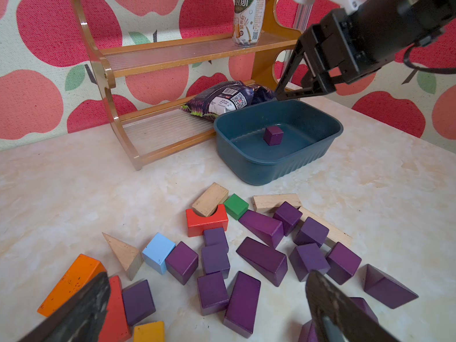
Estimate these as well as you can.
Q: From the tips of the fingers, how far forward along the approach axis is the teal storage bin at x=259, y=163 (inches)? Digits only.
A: 8
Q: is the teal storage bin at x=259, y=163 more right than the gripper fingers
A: yes
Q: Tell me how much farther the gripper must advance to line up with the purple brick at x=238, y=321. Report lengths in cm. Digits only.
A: 5
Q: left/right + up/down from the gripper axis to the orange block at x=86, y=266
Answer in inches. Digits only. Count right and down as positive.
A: (-5, 4)
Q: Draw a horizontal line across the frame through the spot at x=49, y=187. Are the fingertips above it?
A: no
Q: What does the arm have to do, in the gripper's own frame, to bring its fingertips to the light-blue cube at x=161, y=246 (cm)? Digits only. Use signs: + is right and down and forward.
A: (-5, 10, 11)
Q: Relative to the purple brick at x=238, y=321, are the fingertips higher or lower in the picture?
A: higher
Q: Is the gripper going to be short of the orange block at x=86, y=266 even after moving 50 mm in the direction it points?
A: yes
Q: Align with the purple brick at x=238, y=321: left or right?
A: right
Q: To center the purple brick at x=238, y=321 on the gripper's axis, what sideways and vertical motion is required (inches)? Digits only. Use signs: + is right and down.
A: (1, 5)
